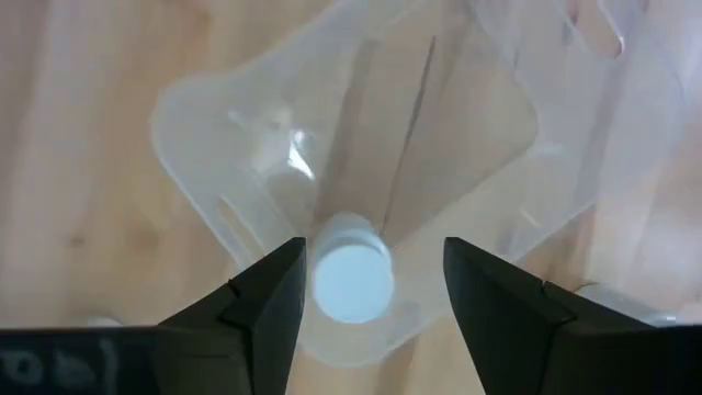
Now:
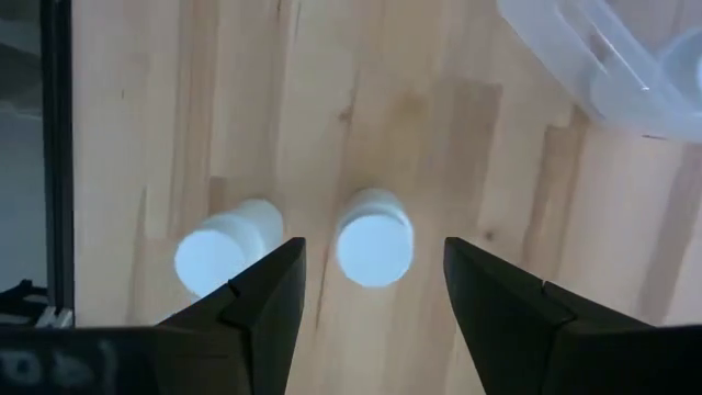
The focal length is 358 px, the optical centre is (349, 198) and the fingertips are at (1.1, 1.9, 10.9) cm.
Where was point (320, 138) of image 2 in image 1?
[48, 260]
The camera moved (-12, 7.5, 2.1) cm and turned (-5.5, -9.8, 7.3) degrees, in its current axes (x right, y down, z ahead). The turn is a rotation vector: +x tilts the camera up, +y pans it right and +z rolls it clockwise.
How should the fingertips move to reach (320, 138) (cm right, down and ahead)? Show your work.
Same point in image 1: (48, 260)
Lens distortion: small
With the camera's turn undone = (48, 260) rotated by (5.5, 9.8, -7.3) degrees = (150, 249)
Disparity in x = 150 − 320 = -170 px
Pixels from centre = 150 − 349 = -199 px
Depth = (focal length × move right − pixels from centre × move ahead) / disparity = (358 × (-12) − (-199) × 2.1) / (-170) = (-4296 − (-417.9)) / (-170) = -3878.1 / (-170) = 22.8 cm
Right of the camera = (x − centre x) × depth / focal length = (320 − 349) × 22.8 / 358 = -1.8 cm
Down from the camera = (y − centre y) × depth / focal length = (138 − 198) × 22.8 / 358 = -3.8 cm
From the fingertips = (right, down, depth) − fingertips = (-1.8, -3.8, 22.8) − (1.1, 1.9, 10.9) = (-2.9, -5.7, 11.9) cm
Between the fingers? no
